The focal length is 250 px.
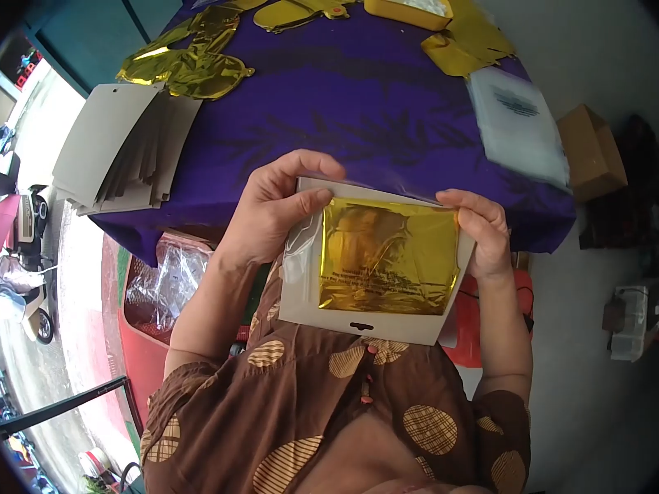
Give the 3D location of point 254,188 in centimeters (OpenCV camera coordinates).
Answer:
(-6.6, -5.1, 21.2)

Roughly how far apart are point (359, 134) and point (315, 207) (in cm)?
15.1

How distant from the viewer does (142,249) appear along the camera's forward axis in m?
0.43

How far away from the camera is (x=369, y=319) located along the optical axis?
0.28 meters

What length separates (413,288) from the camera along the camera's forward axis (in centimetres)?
25.6

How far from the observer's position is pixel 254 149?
0.30m

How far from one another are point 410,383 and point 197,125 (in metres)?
0.42

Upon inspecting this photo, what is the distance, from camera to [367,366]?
242 millimetres

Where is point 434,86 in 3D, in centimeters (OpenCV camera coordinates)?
(17.2, -26.7, 32.9)

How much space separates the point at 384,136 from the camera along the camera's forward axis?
311 mm

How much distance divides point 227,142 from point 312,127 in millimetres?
117

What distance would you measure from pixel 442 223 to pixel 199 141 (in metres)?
0.33

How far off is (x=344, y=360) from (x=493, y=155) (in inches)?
14.27

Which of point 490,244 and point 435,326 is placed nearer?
point 490,244

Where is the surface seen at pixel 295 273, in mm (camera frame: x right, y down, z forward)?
(-36, 28, 267)

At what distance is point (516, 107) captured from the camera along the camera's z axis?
0.32 m

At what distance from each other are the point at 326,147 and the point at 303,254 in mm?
145

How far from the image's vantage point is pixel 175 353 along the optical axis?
26.9 cm

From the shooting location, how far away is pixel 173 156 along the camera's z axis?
0.944 feet
